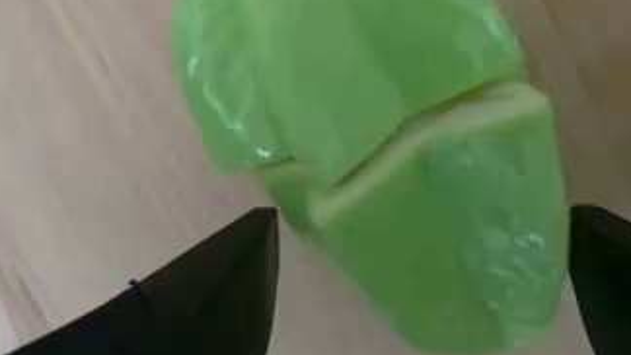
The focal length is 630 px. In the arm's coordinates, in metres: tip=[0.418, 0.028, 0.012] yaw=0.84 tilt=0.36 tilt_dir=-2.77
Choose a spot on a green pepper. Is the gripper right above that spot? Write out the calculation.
Green pepper: pixel (369, 112)
Where the gripper would land: (421, 232)
Error right in the picture ≈ -0.002 m
Error up in the picture ≈ 0.025 m
Picture right, in the arm's axes = (cos(yaw), sin(yaw)) = (cos(0.84), sin(0.84)) = (0.667, 0.745)
Picture up, in the arm's axes = (-sin(yaw), cos(yaw)) = (-0.745, 0.667)
Move = error right · picture right + error up · picture up = -0.002 · (0.667, 0.745) + 0.025 · (-0.745, 0.667) = (-0.020, 0.015) m
New position = tip + move = (0.418, 0.028) + (-0.020, 0.015) = (0.398, 0.043) m
Length of the move = √((-0.020)² + 0.015²) = 0.025 m
Lined up (within 0.02 m)? 0.025 ≥ 0.02, so no
